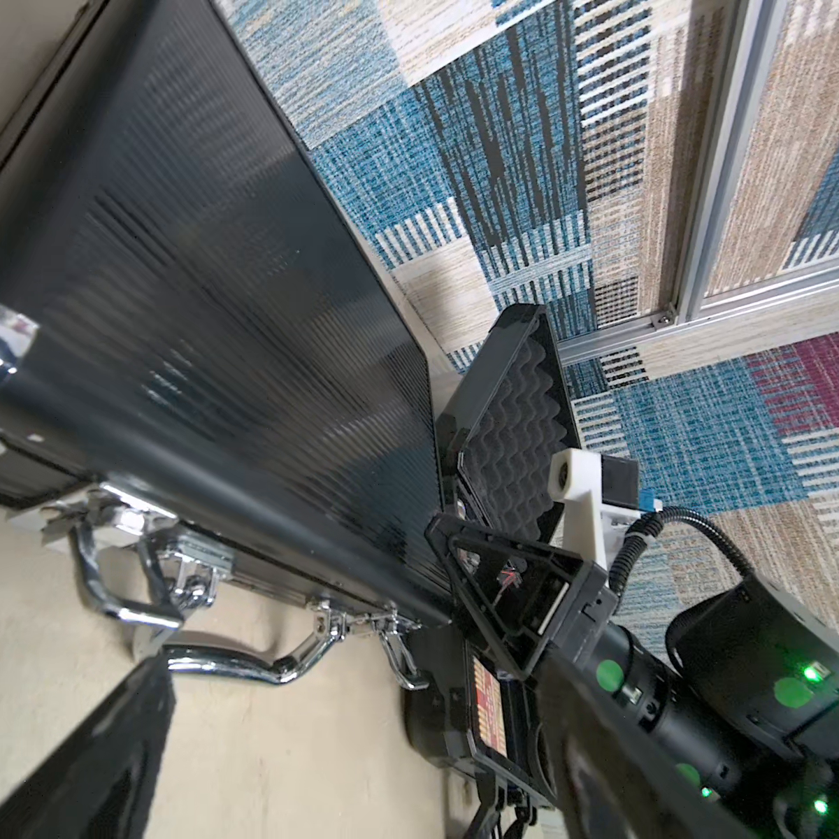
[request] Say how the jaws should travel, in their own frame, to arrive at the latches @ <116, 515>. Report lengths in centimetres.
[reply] 6.1 cm to the left, 1.2 cm up, 3.2 cm forward
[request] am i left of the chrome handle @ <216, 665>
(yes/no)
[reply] No
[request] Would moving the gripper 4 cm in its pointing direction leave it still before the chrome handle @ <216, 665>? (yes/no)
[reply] Yes
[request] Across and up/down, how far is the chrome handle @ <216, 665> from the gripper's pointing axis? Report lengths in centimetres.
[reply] 5.6 cm to the left, 8.3 cm down
